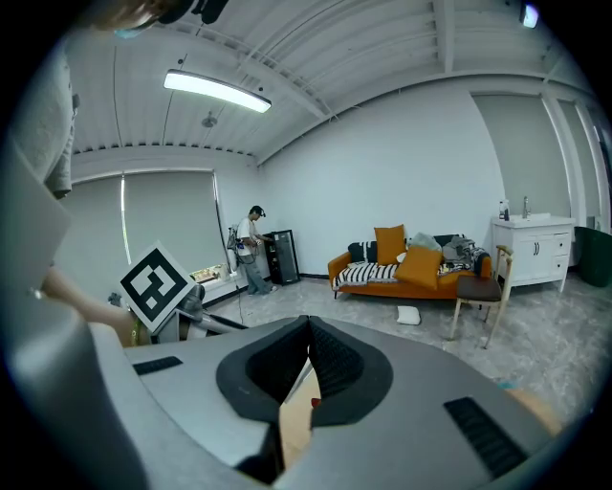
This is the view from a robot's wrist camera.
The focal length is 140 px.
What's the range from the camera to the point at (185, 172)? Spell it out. two hundred three centimetres
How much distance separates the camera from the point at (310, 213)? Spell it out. two hundred fifty-four centimetres
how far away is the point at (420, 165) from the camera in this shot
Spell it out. one hundred forty centimetres
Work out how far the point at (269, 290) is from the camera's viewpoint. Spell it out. two hundred fifty-three centimetres
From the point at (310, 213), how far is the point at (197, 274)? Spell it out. two hundred thirty-three centimetres
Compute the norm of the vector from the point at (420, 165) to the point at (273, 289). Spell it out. two hundred ninety-eight centimetres
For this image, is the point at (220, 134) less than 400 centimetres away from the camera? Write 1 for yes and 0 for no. 1
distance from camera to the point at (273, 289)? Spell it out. two hundred fifty-six centimetres
